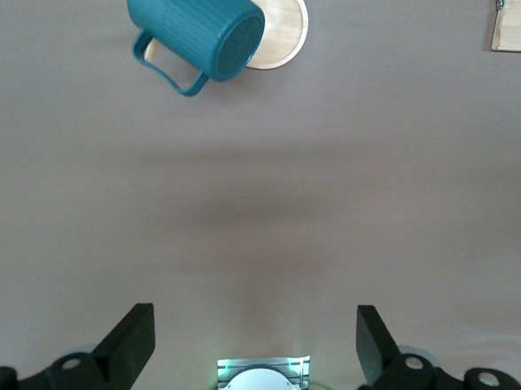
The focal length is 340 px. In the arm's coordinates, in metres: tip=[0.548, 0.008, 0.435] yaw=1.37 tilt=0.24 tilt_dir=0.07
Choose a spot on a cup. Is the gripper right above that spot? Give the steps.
Cup: pixel (192, 23)
Going straight down, the gripper lands at: (255, 136)
Offset right in the picture ~ -0.046 m
Offset up in the picture ~ 0.146 m
Picture right, in the arm's axes = (cos(yaw), sin(yaw)) = (cos(1.37), sin(1.37)) = (0.199, 0.980)
Picture up, in the arm's axes = (-sin(yaw), cos(yaw)) = (-0.980, 0.199)
Move = offset right * picture right + offset up * picture up = -0.046 * (0.199, 0.980) + 0.146 * (-0.980, 0.199) = (-0.152, -0.016) m
Goal = tip + move = (0.548, 0.008) + (-0.152, -0.016) = (0.396, -0.008) m
Distance to move = sqrt((-0.152)**2 + (-0.016)**2) = 0.153 m
Lined up (within 0.02 m)? 0.153 >= 0.02, so no
